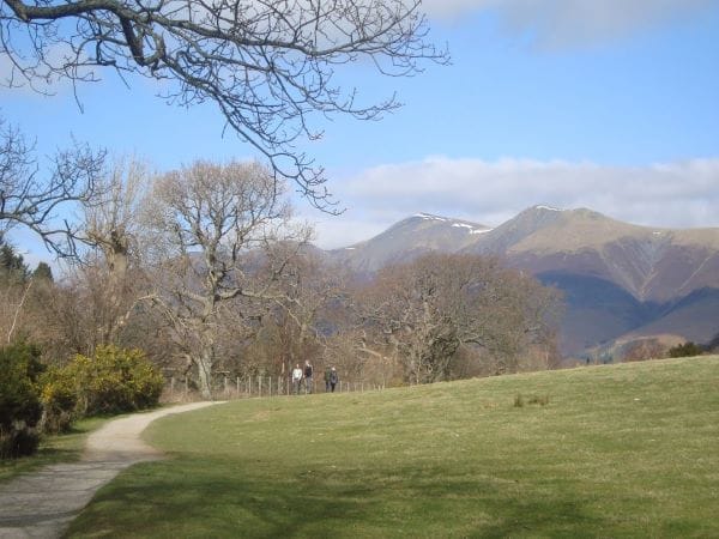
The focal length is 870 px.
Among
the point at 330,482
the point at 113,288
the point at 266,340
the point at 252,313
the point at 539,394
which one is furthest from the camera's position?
the point at 266,340

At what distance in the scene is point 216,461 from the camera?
16.6 m

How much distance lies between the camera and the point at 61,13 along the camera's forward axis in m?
7.30

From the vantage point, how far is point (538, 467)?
1380cm

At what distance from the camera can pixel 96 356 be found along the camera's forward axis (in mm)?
32031

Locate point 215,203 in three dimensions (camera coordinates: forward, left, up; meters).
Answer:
(50.91, 8.47, 3.90)

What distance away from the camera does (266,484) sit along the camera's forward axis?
12.4 metres

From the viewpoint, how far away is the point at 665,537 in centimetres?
848

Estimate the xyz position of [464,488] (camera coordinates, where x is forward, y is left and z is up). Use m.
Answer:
(11.72, -1.42, -2.95)

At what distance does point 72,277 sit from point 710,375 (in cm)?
2699

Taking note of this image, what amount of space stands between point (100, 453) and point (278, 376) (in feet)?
152

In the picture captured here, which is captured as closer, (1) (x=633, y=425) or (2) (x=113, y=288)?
(1) (x=633, y=425)

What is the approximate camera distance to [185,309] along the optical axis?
2048 inches

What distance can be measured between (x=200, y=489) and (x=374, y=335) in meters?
53.5

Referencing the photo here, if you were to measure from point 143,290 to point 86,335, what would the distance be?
7747 mm

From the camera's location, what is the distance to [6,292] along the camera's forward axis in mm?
35719

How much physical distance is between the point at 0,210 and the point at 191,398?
124 ft

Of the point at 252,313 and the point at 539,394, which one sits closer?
the point at 539,394

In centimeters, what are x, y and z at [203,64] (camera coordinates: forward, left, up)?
(773, 139, 183)

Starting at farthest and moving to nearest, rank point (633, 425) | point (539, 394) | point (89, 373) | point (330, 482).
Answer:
1. point (89, 373)
2. point (539, 394)
3. point (633, 425)
4. point (330, 482)

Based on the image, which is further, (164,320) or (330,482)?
(164,320)

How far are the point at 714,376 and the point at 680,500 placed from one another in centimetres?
1485

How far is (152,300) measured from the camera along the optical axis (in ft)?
137
